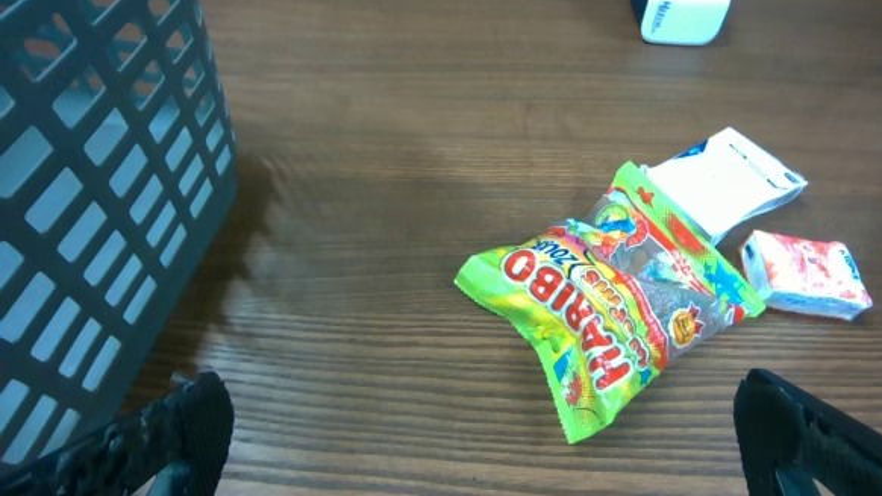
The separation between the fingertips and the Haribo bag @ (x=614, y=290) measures 8.5 inches.
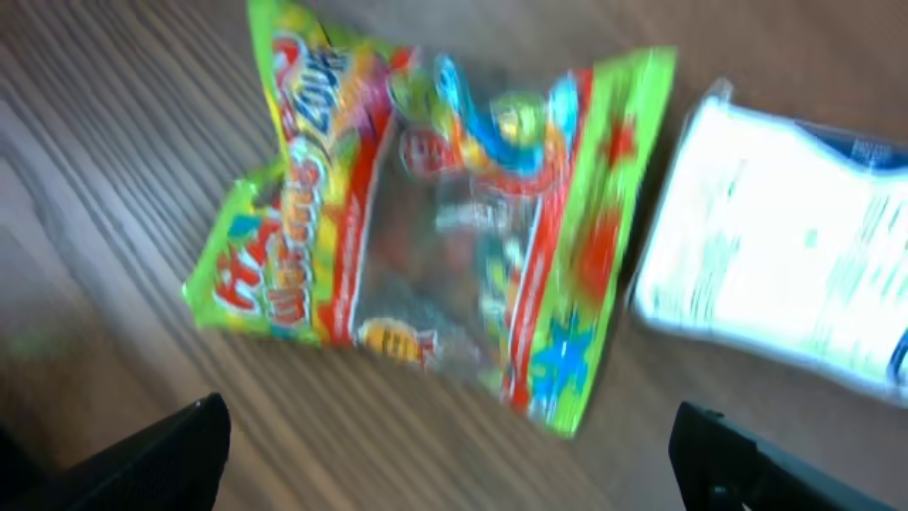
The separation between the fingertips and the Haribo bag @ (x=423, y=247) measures 3.2 inches.
